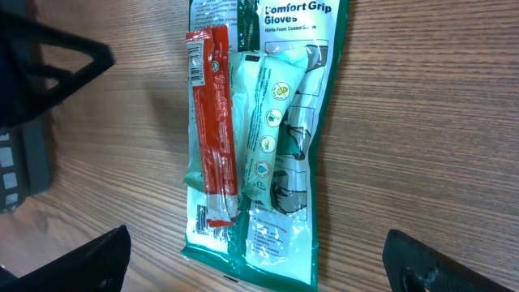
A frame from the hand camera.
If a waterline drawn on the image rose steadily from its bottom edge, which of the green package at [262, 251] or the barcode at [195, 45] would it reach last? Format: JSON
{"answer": "the barcode"}
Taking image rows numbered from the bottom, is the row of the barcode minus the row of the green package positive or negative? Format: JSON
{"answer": "positive"}
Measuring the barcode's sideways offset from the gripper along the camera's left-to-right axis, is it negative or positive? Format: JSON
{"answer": "negative"}
